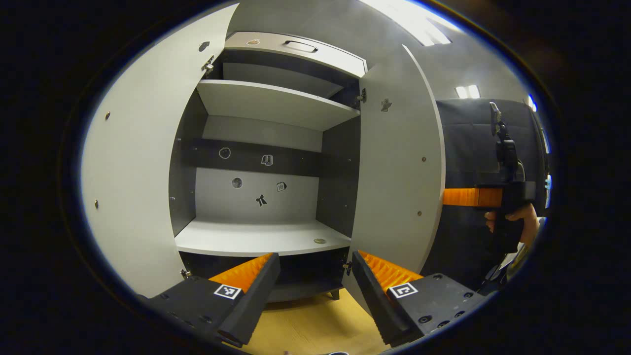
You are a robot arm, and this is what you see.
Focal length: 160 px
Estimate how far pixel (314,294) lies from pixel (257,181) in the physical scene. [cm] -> 49.2 cm
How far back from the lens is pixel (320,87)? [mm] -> 530 mm
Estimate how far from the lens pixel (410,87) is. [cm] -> 25.5 cm
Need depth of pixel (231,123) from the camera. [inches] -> 19.9 in
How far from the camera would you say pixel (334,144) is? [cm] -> 57.4 cm
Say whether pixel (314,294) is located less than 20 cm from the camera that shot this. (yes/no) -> No
